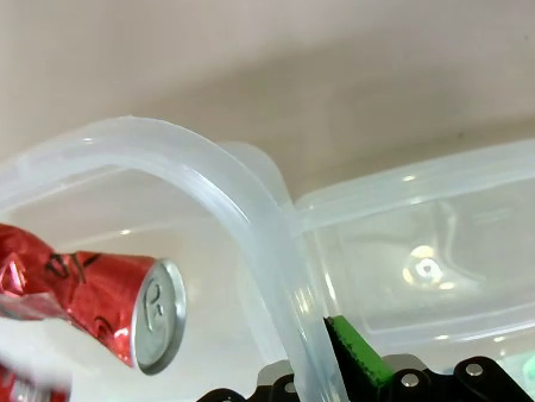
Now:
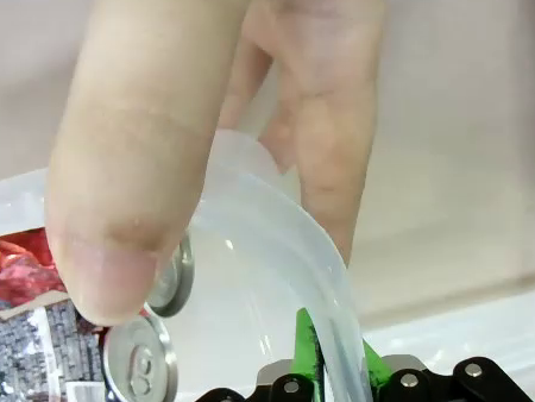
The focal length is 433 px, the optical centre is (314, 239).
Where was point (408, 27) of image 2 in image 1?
out of view
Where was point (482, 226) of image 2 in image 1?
[489, 21]
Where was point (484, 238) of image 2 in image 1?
[495, 39]
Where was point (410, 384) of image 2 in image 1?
on the gripper
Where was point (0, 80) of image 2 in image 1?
out of view
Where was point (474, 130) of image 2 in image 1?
out of view
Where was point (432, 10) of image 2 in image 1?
out of view
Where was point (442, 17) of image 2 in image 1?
out of view
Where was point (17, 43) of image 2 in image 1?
out of view
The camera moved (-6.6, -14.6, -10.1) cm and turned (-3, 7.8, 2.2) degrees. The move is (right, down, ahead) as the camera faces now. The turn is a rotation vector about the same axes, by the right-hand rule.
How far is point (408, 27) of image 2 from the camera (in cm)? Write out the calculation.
Same point in image 1: out of view, so can't triangulate
Depth by eye ≈ 26.1 cm
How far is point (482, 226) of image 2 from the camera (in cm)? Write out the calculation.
Same point in image 1: (489, 21)
Lens distortion: too large to triangulate
Depth by eye ≈ 34.4 cm
